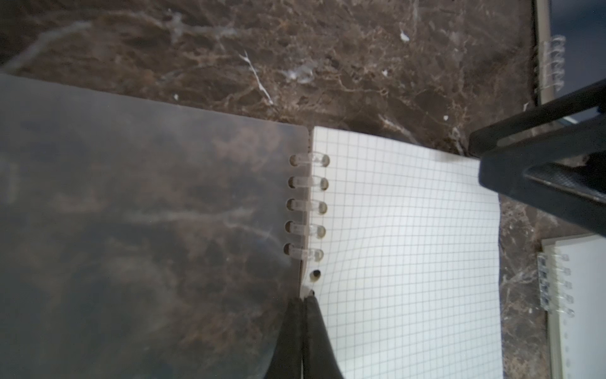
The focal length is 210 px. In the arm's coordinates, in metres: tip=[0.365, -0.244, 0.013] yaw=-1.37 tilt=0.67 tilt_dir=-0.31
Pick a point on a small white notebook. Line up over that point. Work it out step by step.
Small white notebook: at (405, 288)
Going straight down, the gripper lands at: (297, 304)
Gap right in the picture ≈ 0.061 m
Gap up in the picture ≈ 0.001 m
Picture right, in the arm's axes = (cos(yaw), sin(yaw)) = (cos(-1.37), sin(-1.37)) = (0.199, -0.980)
Picture up, in the arm's axes = (-sin(yaw), cos(yaw)) = (0.980, 0.199)
Move = gap right × picture right + gap up × picture up = 0.061 × (0.199, -0.980) + 0.001 × (0.980, 0.199) = (0.013, -0.060) m
New position = tip + move = (0.365, -0.244) + (0.013, -0.060) = (0.378, -0.304) m
Length of the move = √(0.013² + (-0.060)²) = 0.061 m
Already lined up (within 0.02 m)? 0.061 ≥ 0.02, so no
